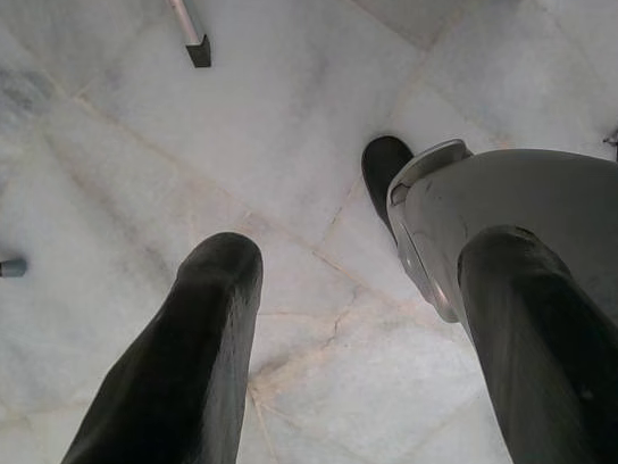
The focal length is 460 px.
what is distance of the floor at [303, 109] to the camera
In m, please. 0.578
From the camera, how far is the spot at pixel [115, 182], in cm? 62.2
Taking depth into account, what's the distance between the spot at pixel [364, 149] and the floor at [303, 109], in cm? 9.0
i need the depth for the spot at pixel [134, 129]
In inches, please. 23.8
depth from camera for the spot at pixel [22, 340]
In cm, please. 68.9
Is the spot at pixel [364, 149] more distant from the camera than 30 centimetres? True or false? True
